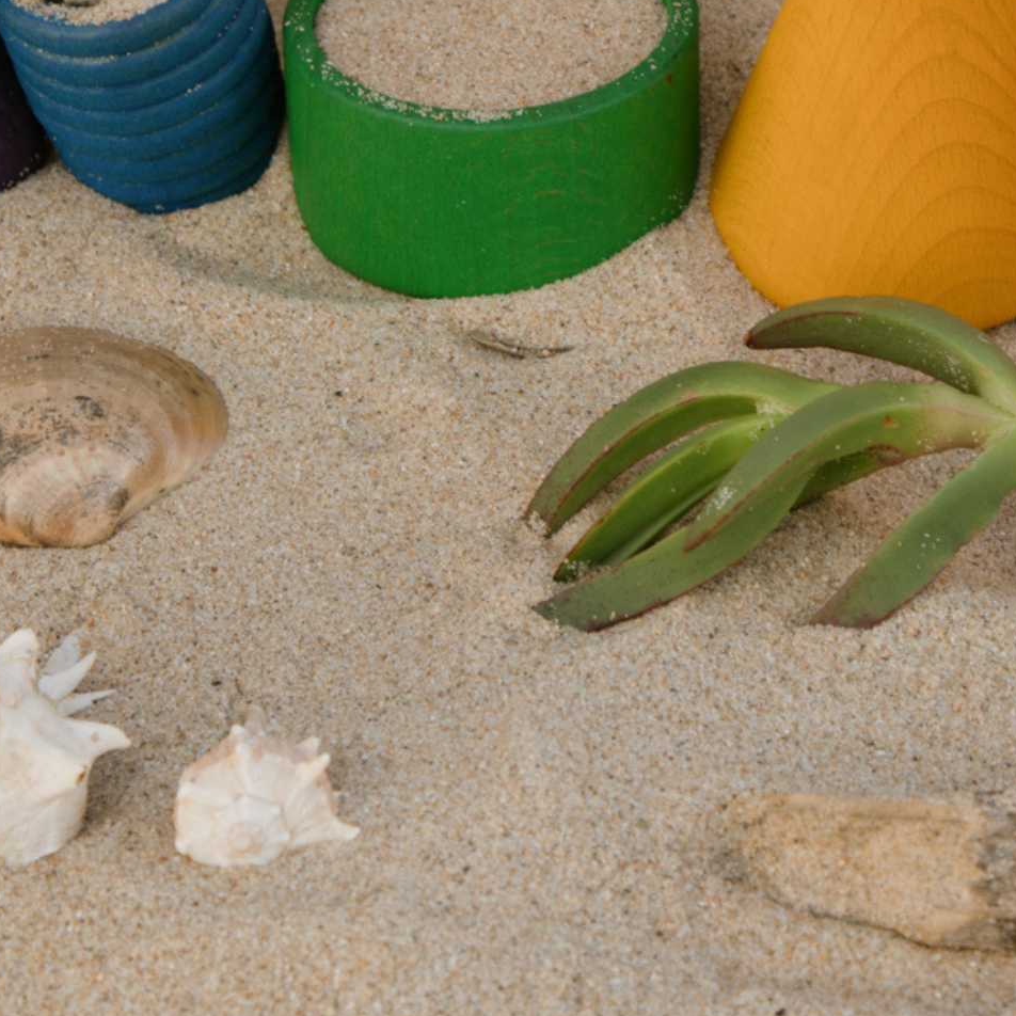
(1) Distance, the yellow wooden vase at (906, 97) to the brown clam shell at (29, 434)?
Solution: 15.4 cm
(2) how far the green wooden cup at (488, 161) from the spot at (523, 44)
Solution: 2.6 cm
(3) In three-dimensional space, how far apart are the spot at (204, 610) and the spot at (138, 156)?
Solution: 9.6 cm
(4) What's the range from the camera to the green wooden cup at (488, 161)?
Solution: 59.6 cm
